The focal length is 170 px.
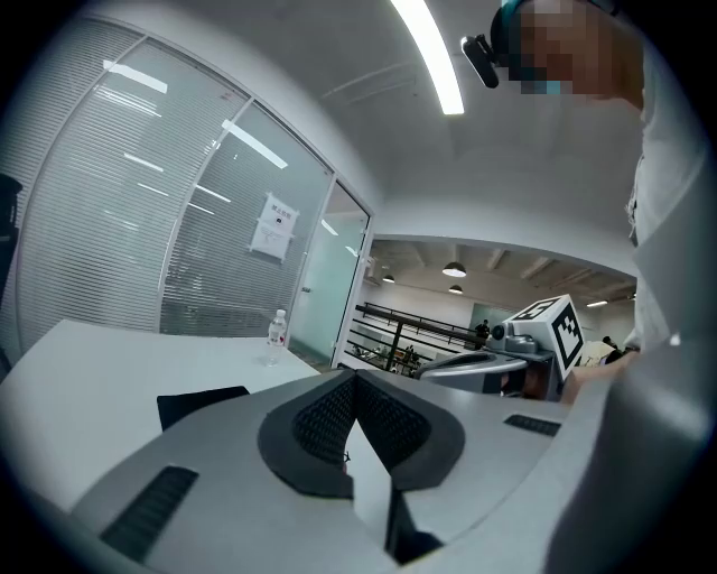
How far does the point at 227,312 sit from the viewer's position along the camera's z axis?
1084 millimetres

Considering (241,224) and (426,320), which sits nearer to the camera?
(241,224)

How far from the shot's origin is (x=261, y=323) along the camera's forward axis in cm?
133.6

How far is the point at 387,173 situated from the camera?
248.8 cm

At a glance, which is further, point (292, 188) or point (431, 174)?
point (431, 174)

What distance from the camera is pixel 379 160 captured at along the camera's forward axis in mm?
2260

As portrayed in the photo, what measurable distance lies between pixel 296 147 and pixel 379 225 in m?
1.61

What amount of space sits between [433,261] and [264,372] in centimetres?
570.1

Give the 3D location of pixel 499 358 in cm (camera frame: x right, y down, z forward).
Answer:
(14.8, 7.1, 13.5)

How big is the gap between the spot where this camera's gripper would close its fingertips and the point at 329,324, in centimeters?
228.5

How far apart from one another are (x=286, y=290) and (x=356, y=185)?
1.58m

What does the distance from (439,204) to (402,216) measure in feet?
1.80

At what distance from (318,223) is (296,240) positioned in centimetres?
31.4

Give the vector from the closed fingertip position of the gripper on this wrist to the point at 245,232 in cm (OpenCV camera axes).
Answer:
(-80.6, -47.0, 97.9)

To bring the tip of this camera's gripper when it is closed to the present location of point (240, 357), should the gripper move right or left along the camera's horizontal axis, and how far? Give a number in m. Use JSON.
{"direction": "left", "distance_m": 0.457}

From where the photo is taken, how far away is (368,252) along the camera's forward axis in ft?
8.08

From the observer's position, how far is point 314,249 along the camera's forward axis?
5.872 feet

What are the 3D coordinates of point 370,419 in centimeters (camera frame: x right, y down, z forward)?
(0.9, 7.6, 8.3)

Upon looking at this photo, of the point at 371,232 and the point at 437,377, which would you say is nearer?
the point at 437,377

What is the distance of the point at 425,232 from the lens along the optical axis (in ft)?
6.81

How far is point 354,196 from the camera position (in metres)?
2.02

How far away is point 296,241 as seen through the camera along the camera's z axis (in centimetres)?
147.8

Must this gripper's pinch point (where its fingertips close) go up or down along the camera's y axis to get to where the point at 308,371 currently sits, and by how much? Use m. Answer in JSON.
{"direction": "down", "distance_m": 0.284}

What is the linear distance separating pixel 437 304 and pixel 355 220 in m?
4.41

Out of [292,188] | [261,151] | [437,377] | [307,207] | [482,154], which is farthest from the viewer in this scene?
[482,154]

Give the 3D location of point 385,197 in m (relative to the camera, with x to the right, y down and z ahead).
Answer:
(0.514, -1.495, 2.549)

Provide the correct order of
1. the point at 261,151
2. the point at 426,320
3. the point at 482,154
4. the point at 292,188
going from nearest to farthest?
the point at 261,151
the point at 292,188
the point at 482,154
the point at 426,320
